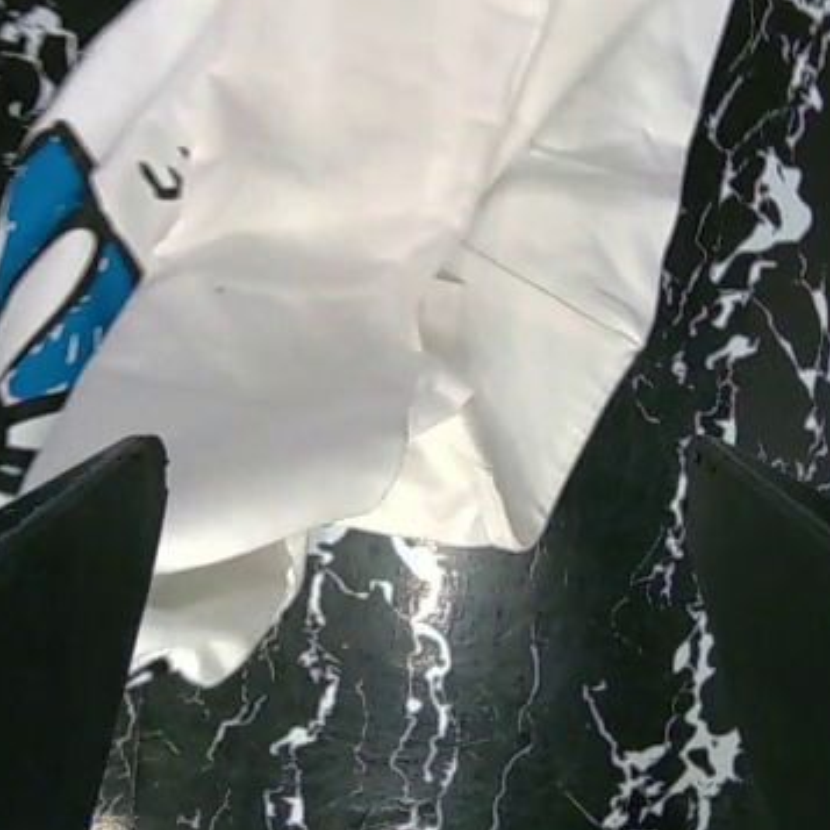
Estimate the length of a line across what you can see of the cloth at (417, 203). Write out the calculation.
True size ≈ 24.6 cm
Endpoints: (61, 91), (656, 278)
Size in the image = √((656 − 61)² + (278 − 91)²) = 624 px
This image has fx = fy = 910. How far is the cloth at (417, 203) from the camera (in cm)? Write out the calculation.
Depth = focal length × true size ÷ size in the image = 910 × 24.6 ÷ 624 = 35.9 cm
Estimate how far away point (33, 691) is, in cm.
10.1
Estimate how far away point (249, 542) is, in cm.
26.6
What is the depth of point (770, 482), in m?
0.120
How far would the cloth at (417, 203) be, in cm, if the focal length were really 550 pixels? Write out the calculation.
Depth = focal length × true size ÷ size in the image = 550 × 24.6 ÷ 624 = 21.7 cm
